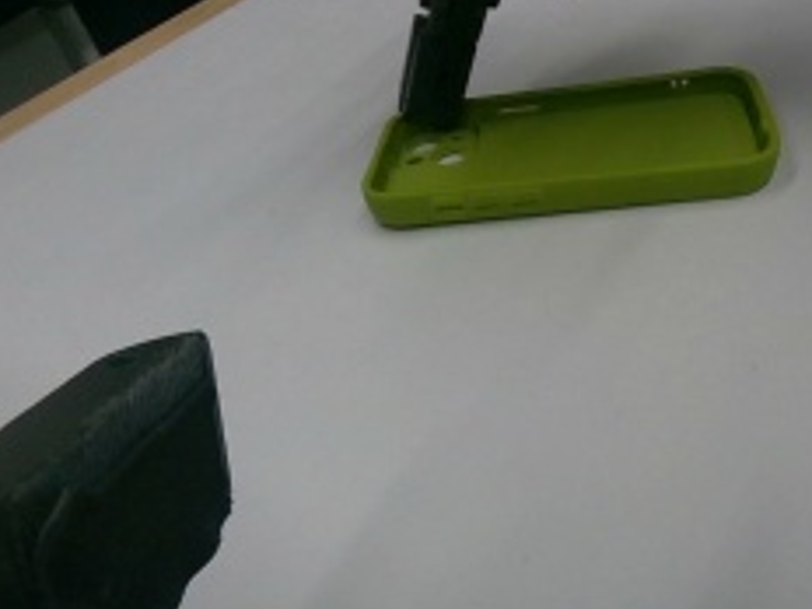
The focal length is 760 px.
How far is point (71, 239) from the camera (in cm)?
32.9
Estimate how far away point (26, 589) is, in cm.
6.2
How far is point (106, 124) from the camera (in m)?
0.411
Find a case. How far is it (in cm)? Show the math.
Position in the image: (610, 141)
Opposite edges: (370, 168), (778, 127)
Size in pixels = √((778 - 370)² + (168 - 127)²) = 410 px
Real size ≈ 15.5 cm
Distance from the camera = focal length × real size / size in pixels = 760 × 15.5 / 410 = 28.7 cm
